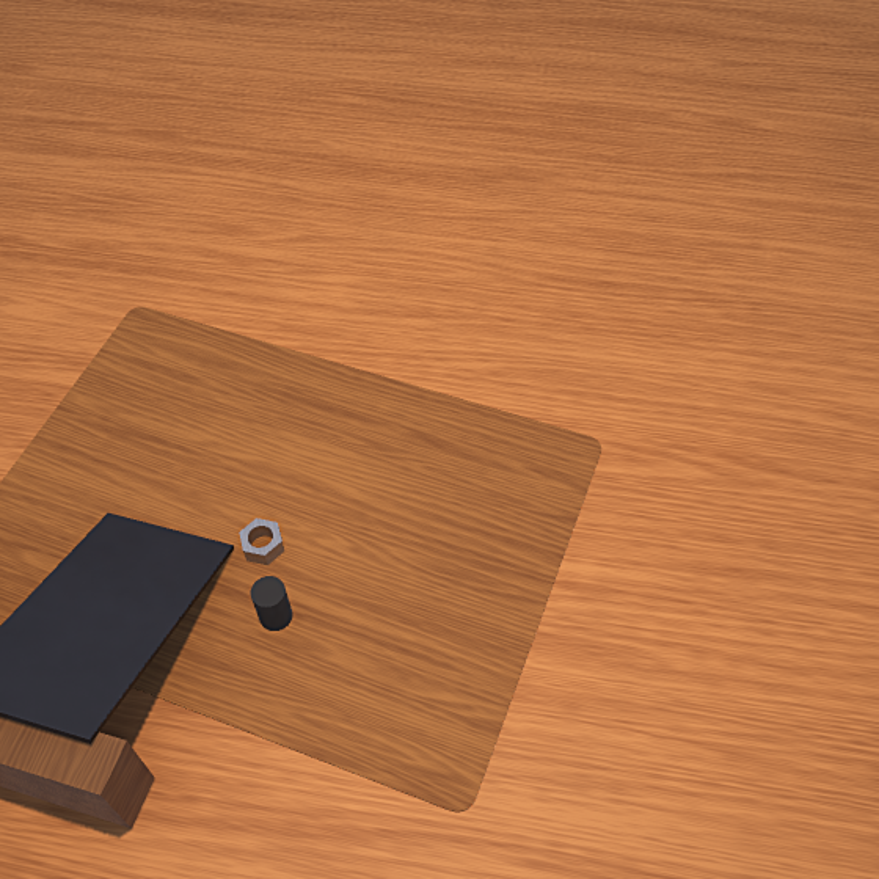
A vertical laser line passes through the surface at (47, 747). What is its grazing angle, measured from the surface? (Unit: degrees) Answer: 90 deg
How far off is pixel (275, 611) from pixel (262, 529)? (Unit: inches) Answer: 2.9 inches
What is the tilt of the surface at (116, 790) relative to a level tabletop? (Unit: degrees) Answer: 90 deg
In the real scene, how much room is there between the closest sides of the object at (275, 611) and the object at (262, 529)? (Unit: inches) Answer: 1.1 inches
